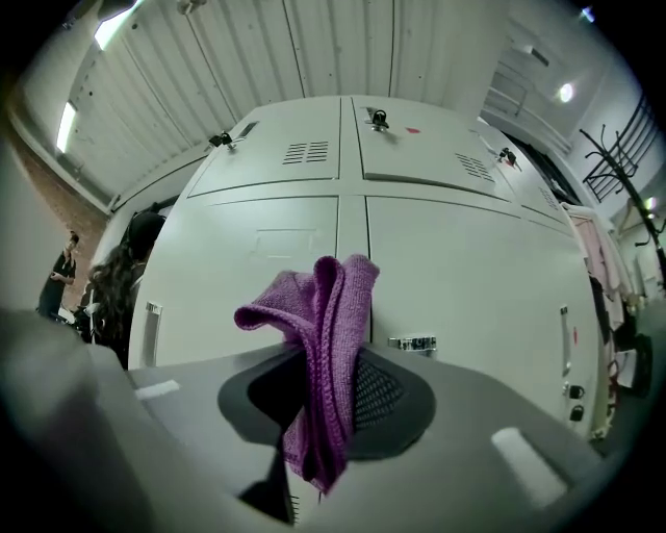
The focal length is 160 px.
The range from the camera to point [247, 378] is 51mm.
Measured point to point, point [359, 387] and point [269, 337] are 87mm apart.
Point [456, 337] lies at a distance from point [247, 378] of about 162mm.
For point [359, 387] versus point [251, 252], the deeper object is point [251, 252].
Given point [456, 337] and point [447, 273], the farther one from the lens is point [447, 273].
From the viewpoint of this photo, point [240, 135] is 284mm away.
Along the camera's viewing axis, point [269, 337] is 125mm out.
